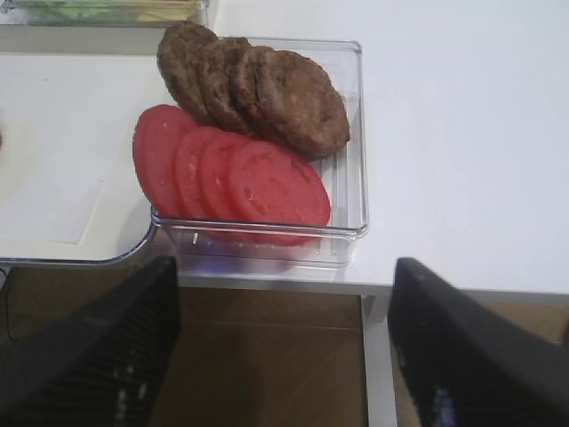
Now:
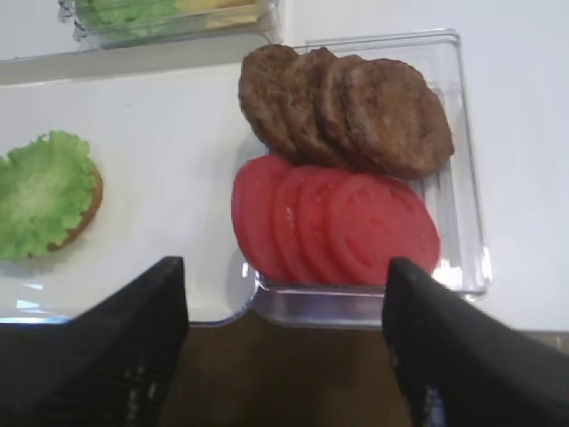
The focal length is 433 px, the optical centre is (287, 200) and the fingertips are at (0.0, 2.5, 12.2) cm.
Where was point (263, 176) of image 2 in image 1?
[172, 122]
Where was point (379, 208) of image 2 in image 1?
[279, 172]
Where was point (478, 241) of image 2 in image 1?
[364, 213]
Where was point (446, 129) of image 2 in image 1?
[344, 119]
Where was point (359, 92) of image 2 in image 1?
[270, 68]
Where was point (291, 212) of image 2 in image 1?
[194, 159]
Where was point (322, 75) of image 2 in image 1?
[239, 56]
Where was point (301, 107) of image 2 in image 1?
[217, 75]
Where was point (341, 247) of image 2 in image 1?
[239, 194]
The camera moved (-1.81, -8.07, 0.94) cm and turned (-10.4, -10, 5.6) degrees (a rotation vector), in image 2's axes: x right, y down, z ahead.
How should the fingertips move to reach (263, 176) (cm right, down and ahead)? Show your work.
Same point in image 1: (172, 122)
Lens distortion: small
Corrected for the turn = (172, 122) rotated by (10.4, 10, -5.6) degrees = (236, 49)
Disparity in y = 49 - 176 = -127 px
Pixels from centre = 49 - 200 = -151 px
Depth = (focal length * move down - pixels from centre * move ahead) / disparity = (433 * (-8.07) - (-151) * 0.94) / (-127) = (-3494.31 - (-141.94)) / (-127) = -3352.37 / (-127) = 26.4 cm
Right of the camera = (x - centre x) * depth / focal length = (263 - 287) * 26.4 / 433 = -1.5 cm
Down from the camera = (y - centre y) * depth / focal length = (176 - 200) * 26.4 / 433 = -1.5 cm
Offset = (right, down, depth) - fingertips = (-1.5, -1.5, 26.4) - (0.0, 2.5, 12.2) = (-1.5, -4.0, 14.2) cm
Between the fingers? no
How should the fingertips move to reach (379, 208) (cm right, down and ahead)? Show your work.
Same point in image 1: (279, 172)
Lens distortion: small
Corrected for the turn = (279, 172) rotated by (10.4, 10, -5.6) degrees = (349, 88)
Disparity in y = 88 - 208 = -120 px
Pixels from centre = 88 - 200 = -112 px
Depth = (focal length * move down - pixels from centre * move ahead) / disparity = (433 * (-8.07) - (-112) * 0.94) / (-120) = (-3494.31 - (-105.28)) / (-120) = -3389.03 / (-120) = 28.2 cm
Right of the camera = (x - centre x) * depth / focal length = (379 - 287) * 28.2 / 433 = 6.0 cm
Down from the camera = (y - centre y) * depth / focal length = (208 - 200) * 28.2 / 433 = 0.5 cm
Offset = (right, down, depth) - fingertips = (6.0, 0.5, 28.2) - (0.0, 2.5, 12.2) = (6.0, -2.0, 16.0) cm
Between the fingers? no
